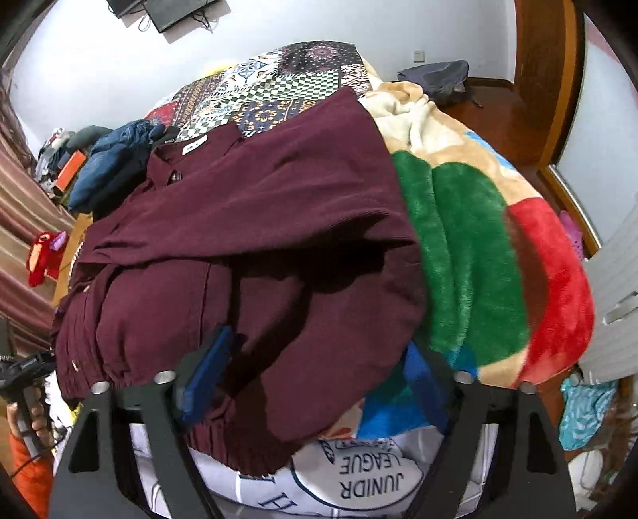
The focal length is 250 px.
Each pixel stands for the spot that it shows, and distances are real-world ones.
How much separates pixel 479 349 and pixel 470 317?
0.021 m

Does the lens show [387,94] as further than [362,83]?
No

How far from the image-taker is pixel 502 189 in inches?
6.18

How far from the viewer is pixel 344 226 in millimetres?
97

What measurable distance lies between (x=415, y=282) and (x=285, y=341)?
6.6 cm

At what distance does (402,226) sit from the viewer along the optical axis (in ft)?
0.305

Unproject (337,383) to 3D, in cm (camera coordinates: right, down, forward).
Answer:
(1.1, 5.0, 9.5)

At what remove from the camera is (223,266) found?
12.3 cm

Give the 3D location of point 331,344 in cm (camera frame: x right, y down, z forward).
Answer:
(0.9, 3.5, 10.3)

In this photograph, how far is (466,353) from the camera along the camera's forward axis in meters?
0.118

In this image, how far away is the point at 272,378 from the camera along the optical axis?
0.106 meters

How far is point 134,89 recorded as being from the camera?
3.179ft

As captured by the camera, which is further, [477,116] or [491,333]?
[477,116]

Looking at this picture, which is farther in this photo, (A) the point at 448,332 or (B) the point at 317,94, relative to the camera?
(B) the point at 317,94

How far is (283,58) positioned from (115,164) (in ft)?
1.753

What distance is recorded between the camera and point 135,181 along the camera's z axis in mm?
388

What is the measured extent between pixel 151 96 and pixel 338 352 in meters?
1.822

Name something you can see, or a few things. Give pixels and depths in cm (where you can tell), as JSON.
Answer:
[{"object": "bed", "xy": [470, 247], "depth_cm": 13.4}, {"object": "maroon shirt", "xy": [255, 223]}]
